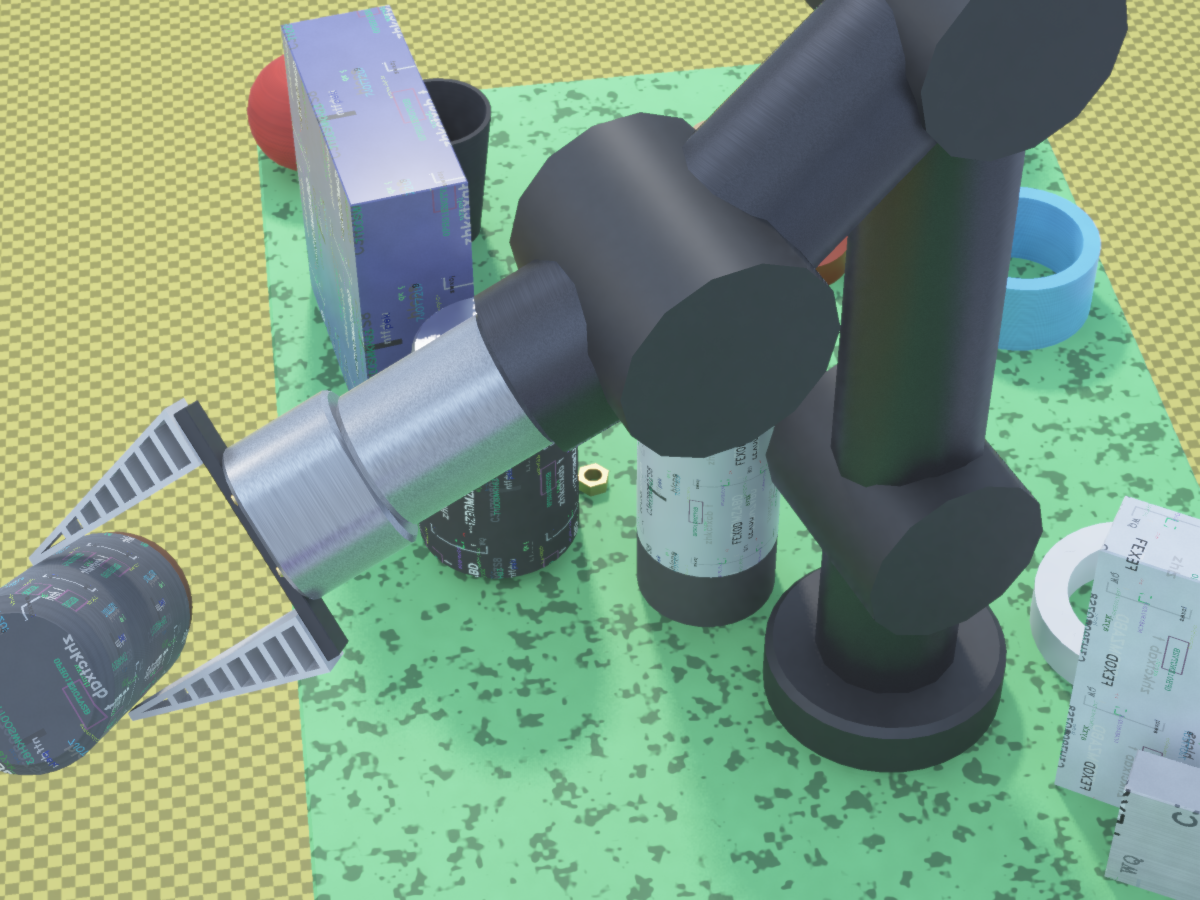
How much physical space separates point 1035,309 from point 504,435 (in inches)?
22.95

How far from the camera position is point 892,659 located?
1260mm

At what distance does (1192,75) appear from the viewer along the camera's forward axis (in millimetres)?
2889

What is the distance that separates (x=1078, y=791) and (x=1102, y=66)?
421 mm

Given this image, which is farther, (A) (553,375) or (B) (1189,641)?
(B) (1189,641)

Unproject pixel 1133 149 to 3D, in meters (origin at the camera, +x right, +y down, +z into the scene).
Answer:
(0.590, -0.332, 2.794)

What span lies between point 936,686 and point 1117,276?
1.443 metres

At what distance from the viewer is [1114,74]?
9.487 ft

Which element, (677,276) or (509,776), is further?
(509,776)

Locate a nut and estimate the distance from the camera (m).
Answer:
(593, 474), 1.434 m

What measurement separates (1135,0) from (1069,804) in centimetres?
190.6

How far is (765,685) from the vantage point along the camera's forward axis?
4.317 ft

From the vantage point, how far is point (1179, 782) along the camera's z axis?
1192 mm

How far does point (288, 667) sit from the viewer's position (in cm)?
103.5

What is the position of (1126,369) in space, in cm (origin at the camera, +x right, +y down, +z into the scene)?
(31.2, -4.8, 149.8)

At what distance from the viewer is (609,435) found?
1.461m

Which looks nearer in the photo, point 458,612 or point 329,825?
point 329,825

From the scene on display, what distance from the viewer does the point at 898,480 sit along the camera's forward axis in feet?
3.839
